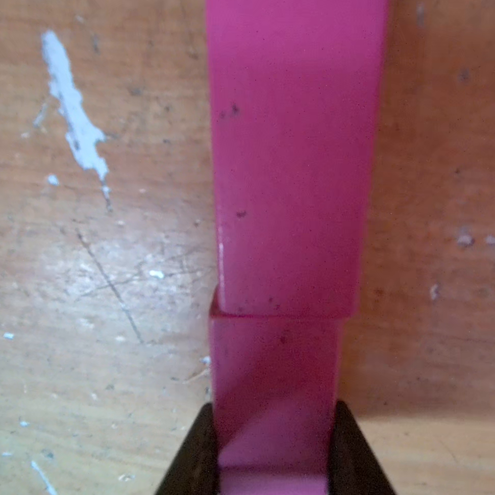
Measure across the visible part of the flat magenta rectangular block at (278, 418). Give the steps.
Real size ~ 2.8 cm
Edges: (213, 415), (332, 422)
Size in pixels = sqrt((332 - 213)**2 + (422 - 415)**2) = 119 px
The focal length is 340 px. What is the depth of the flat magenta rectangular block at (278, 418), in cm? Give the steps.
Depth = focal length * real size / size in pixels = 340 * 2.8 / 119 = 8.0 cm
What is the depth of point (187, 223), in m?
0.081
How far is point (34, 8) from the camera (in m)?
0.068
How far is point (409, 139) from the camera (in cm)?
7.3
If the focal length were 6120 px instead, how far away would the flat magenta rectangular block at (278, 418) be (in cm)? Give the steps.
Depth = focal length * real size / size in pixels = 6120 * 2.8 / 119 = 144.0 cm
